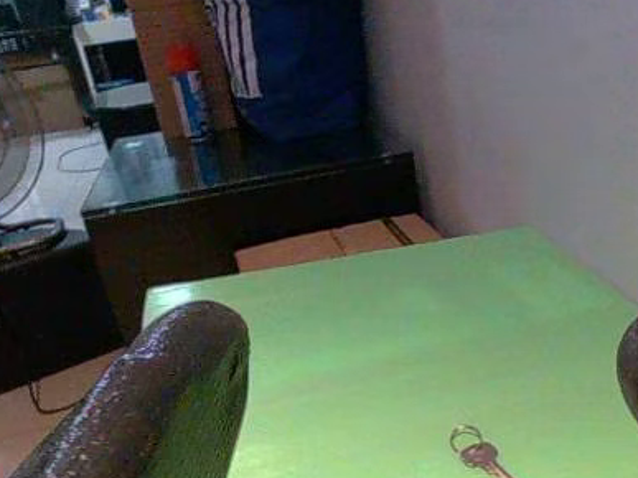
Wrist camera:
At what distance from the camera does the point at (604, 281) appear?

It's about 60.8 cm away.

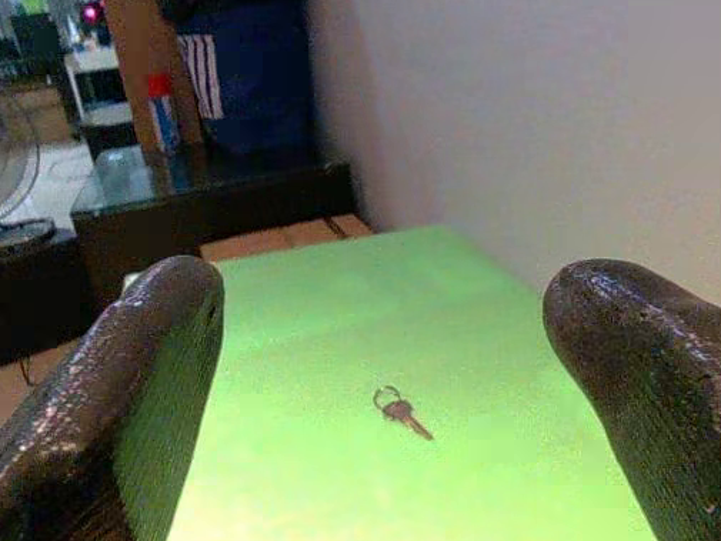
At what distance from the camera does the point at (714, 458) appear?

It's about 6.5 cm away.

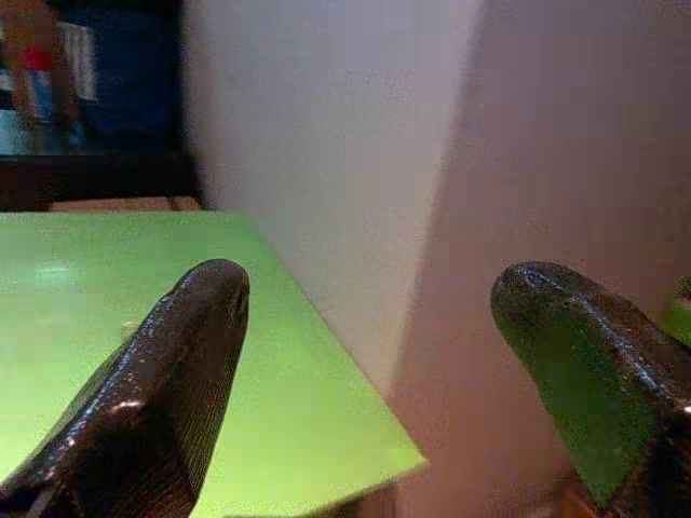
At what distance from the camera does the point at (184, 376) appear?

It's about 6.3 cm away.

